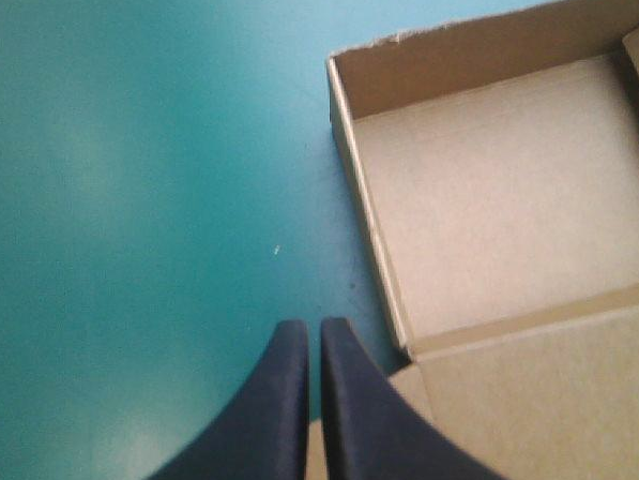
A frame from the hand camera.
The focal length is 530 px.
camera to the tray at pixel <505, 201> distance pls
Answer:
38.4 centimeters
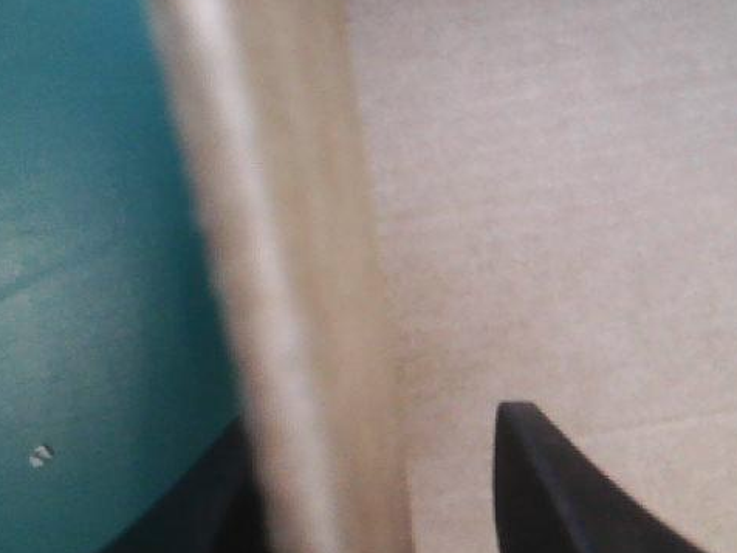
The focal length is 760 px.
camera to the point at <592, 501> distance pls
Answer:
8.6 centimeters
